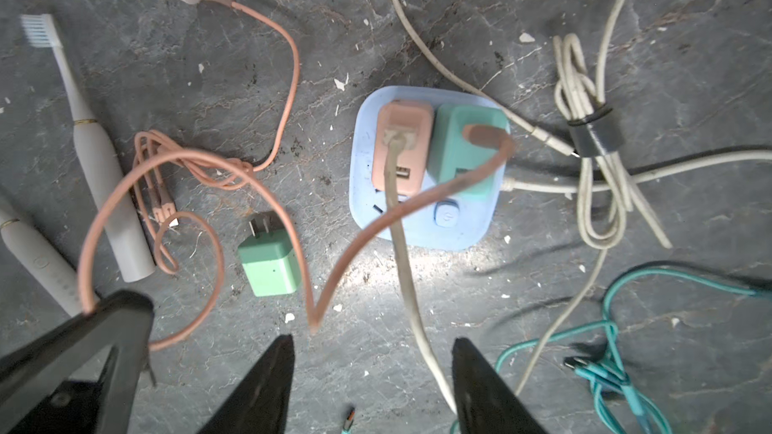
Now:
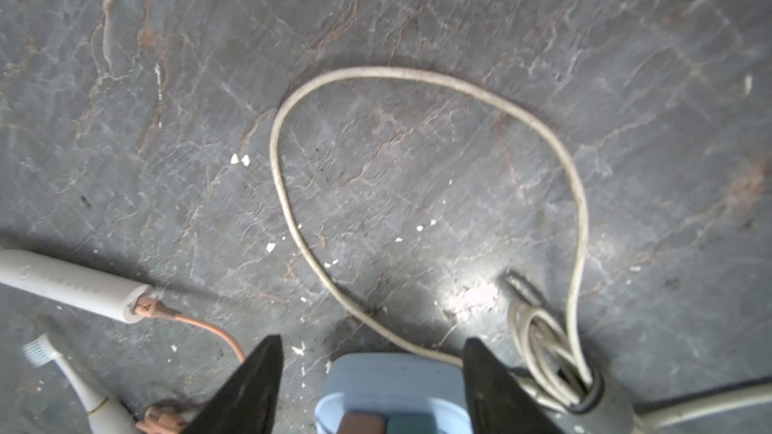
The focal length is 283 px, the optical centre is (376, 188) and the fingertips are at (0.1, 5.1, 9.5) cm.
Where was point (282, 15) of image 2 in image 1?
out of view
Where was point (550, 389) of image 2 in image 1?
[572, 103]
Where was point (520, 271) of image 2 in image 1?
[572, 18]
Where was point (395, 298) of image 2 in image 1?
[456, 32]
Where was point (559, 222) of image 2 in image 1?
out of view
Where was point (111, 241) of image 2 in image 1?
out of view
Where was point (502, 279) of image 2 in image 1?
[555, 25]
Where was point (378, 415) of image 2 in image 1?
[428, 104]
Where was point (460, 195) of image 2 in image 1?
out of view
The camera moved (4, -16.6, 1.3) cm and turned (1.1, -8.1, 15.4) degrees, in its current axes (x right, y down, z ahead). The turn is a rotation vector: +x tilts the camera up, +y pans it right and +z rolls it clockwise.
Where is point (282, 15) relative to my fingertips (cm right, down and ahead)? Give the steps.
Match in image 1: out of view, so can't triangulate
Estimated depth ~ 13.3 cm
Right of the camera ~ -4.4 cm
Down from the camera ~ -7.6 cm
Offset = (right, down, depth) - fingertips = (-4.4, -7.6, 13.3) - (0.1, 5.1, 9.5) = (-4.5, -12.7, 3.8) cm
Would the fingertips close on that exact spot? no
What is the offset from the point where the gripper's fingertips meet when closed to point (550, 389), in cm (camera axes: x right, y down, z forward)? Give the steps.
Match in image 1: (572, 103)
Lens distortion: small
Corrected for the turn = (572, 103) rotated by (-1.1, 8.1, -15.4) degrees = (602, 40)
Parallax in y = 40 - 389 = -349 px
Pixels from centre = 40 - 188 = -148 px
Depth = (focal length * move down - pixels from centre * move ahead) / parallax = (283 * (-16.6) - (-148) * 1.3) / (-349) = (-4697.8 - (-192.4)) / (-349) = -4505.4 / (-349) = 12.9 cm
Right of the camera ~ 8.0 cm
Down from the camera ~ 8.6 cm
Offset = (right, down, depth) - fingertips = (8.0, 8.6, 12.9) - (0.1, 5.1, 9.5) = (7.9, 3.5, 3.4) cm
Would the fingertips close on that exact spot? no
